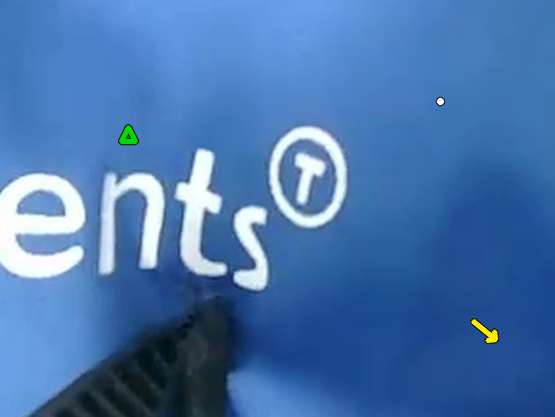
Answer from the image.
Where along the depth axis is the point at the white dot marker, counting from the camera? around 116 mm
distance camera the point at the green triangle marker around 122 mm
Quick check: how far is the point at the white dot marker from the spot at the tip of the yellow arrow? around 38 mm
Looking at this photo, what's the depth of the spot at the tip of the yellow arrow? around 122 mm
